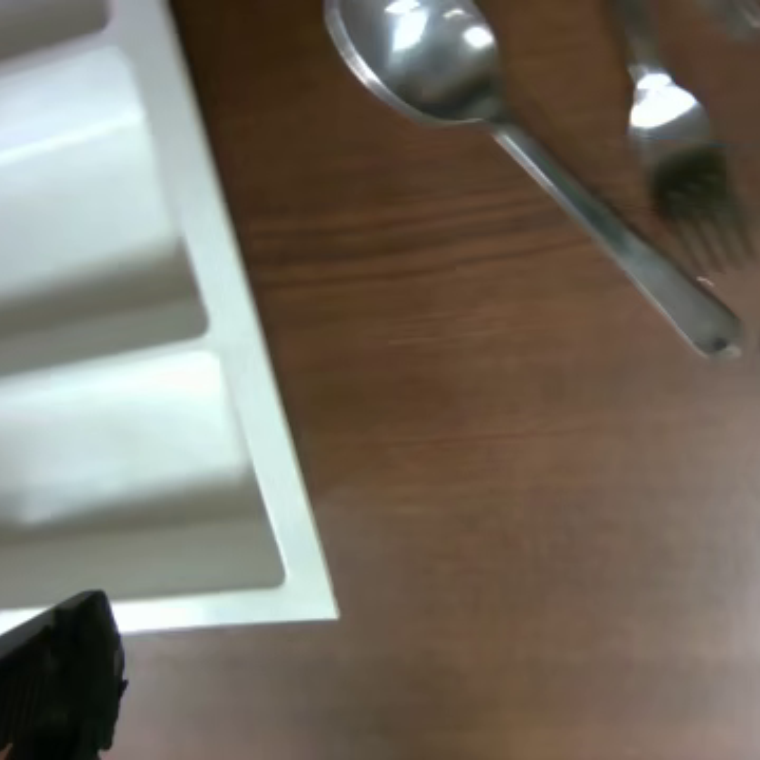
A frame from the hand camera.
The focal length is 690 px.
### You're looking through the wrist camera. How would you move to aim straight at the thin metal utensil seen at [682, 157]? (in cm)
right: 8.3 and up: 4.1

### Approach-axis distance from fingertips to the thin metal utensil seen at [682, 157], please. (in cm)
18.5

